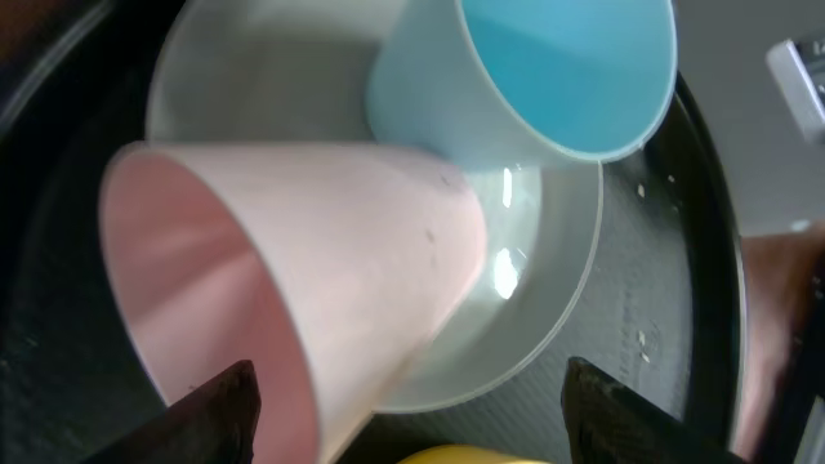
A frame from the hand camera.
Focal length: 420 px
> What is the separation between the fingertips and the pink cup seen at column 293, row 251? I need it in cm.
4.4 cm
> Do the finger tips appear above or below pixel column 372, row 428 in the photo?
above
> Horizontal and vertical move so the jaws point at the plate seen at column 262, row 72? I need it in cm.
left 5.5 cm, up 5.8 cm
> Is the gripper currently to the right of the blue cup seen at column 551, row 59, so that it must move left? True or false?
false
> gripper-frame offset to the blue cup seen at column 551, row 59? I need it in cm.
right 4.9 cm, up 6.2 cm, forward 8.7 cm
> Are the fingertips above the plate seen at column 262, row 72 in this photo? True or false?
false
